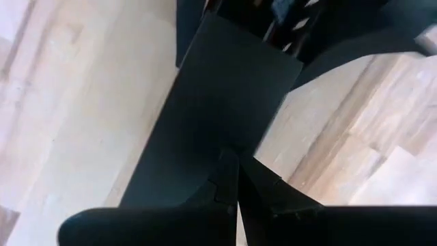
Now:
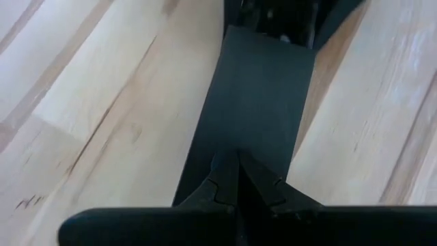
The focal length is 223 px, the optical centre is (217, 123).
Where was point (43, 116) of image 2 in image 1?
out of view
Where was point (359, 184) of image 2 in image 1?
[317, 102]
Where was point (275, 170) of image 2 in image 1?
on the gripper
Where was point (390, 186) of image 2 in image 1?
[345, 104]
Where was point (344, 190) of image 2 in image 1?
[301, 107]
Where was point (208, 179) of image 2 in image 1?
on the gripper
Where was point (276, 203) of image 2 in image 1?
on the gripper
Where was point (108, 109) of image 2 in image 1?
[53, 12]
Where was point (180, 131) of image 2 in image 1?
[138, 41]
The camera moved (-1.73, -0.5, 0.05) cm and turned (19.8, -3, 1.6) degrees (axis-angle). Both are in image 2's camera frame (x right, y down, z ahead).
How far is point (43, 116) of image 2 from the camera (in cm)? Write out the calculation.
Match in image 1: out of view, so can't triangulate
Depth by eye ≈ 14.3 cm
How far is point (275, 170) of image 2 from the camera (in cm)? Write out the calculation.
Match in image 1: it moves with the camera, so can't triangulate
Depth by eye ≈ 10.4 cm
